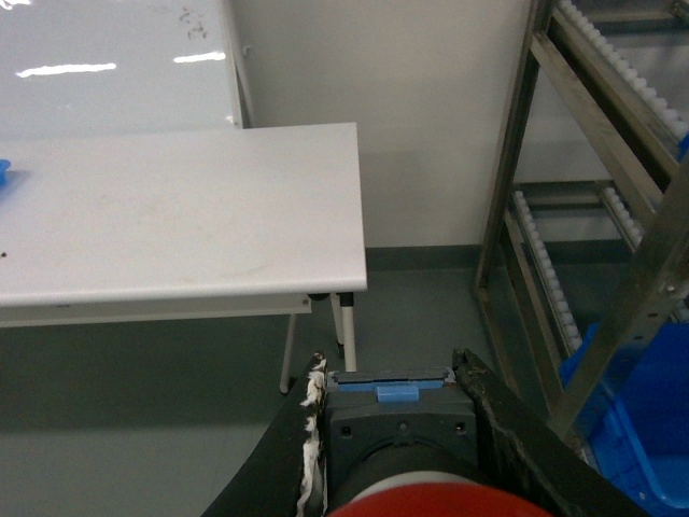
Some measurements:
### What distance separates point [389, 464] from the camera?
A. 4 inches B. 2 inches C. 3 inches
C.

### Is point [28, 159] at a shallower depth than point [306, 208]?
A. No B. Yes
A.

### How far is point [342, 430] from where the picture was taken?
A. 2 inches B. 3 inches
B.

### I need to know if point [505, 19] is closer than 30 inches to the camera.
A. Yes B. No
B.

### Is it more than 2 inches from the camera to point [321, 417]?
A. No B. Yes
B.

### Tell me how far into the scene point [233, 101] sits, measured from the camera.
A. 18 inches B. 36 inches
B.

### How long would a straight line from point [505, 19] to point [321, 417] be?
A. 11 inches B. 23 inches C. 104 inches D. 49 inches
D.

